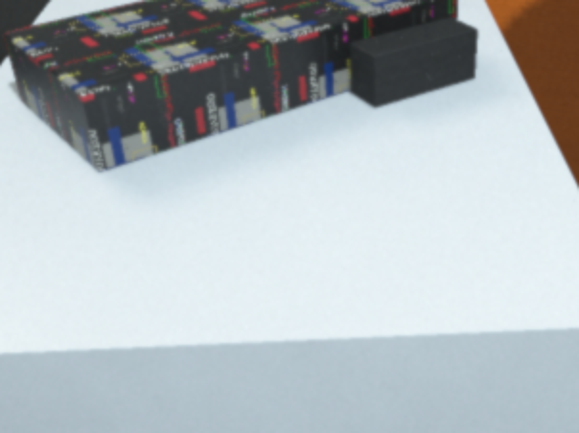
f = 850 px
Q1. the box at 211,54 further from lens than point 0,100
A1. nope

Q2. Need depth of the block at 413,62 from the camera. Report lengths in centimeters. Digits only.
A2. 39.8

Q3. how far apart point 0,100 and the block at 413,62
Report lengths in centimeters. Digits only.
A3. 19.9

Q4. How far off is point 512,232 from whoever took this picture? Report lengths in centimeters. Digits only.
A4. 30.4

Q5. Please determine whether point 324,154 is closer to the camera than point 188,424.
A5. nope

Q6. Which of point 75,96 and point 482,91 is at the greater distance from the camera?
A6. point 482,91

Q7. depth from camera for point 301,236
Report lengths in centimeters. Digits only.
A7. 31.1

Q8. Could you work out the distance between point 75,96 and the box at 211,54? Report lengths in centimeters. Digits only.
A8. 6.0

